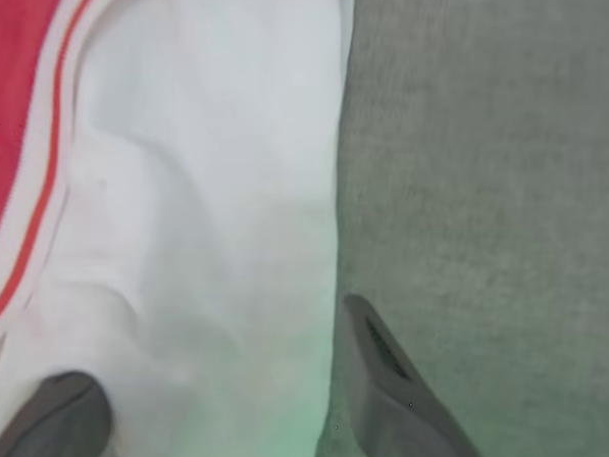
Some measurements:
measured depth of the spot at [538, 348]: 137 millimeters.
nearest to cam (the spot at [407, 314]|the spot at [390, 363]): The spot at [390, 363].
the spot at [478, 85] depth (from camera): 153 millimeters.
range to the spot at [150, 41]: 147 millimeters.
